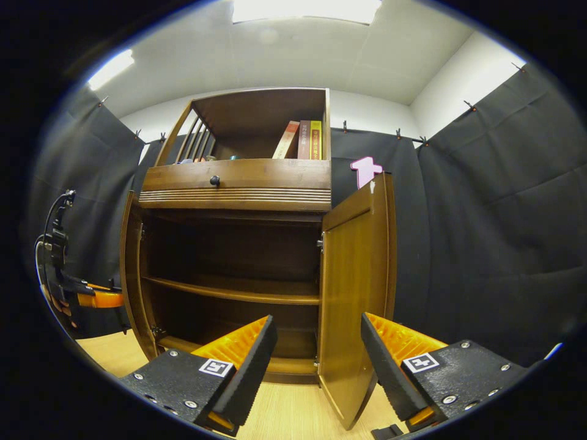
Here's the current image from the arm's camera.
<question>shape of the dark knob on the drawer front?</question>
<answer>Small and round</answer>
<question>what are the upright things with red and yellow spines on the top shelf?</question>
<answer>They look like books standing together, with one leaning.</answer>
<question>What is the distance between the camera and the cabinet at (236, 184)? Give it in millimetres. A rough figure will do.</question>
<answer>480 mm</answer>
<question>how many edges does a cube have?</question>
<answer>A cube has 12 edges.</answer>
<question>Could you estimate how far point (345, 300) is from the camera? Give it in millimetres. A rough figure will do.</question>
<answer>277 mm</answer>
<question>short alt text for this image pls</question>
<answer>Gripper facing an open wooden cabinet</answer>
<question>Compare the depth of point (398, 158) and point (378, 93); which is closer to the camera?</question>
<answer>point (398, 158)</answer>
